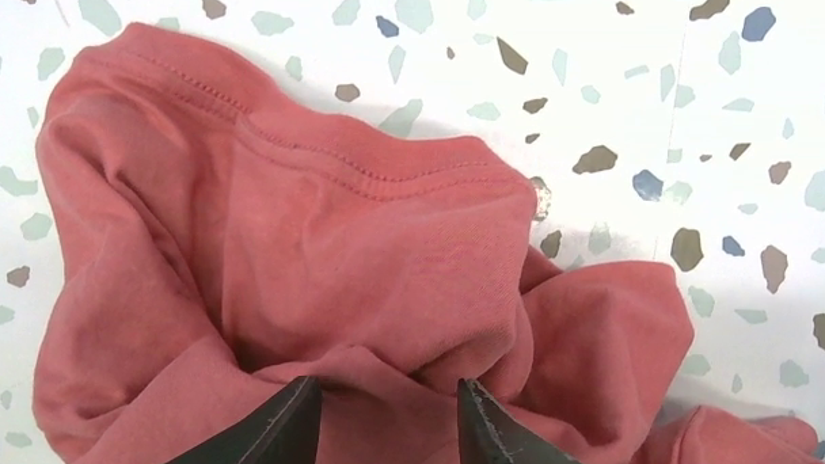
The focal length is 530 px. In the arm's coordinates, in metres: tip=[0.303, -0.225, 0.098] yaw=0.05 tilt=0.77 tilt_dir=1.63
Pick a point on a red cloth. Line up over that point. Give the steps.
Red cloth: pixel (254, 239)
Where the gripper would land: (388, 382)
Error right in the image ≈ -0.050 m
Error up in the image ≈ 0.044 m
Image right, in the arm's axes = (cos(yaw), sin(yaw)) = (cos(0.05), sin(0.05)) = (0.999, 0.050)
Image up, in the arm's axes = (-sin(yaw), cos(yaw)) = (-0.050, 0.999)
Move = error right * image right + error up * image up = -0.050 * (0.999, 0.050) + 0.044 * (-0.050, 0.999) = (-0.052, 0.041) m
Goal = tip + move = (0.303, -0.225) + (-0.052, 0.041) = (0.251, -0.184) m
Length of the move = sqrt((-0.052)^2 + 0.041^2) = 0.066 m
Already lined up (within 0.02 m)? 0.066 >= 0.02, so no
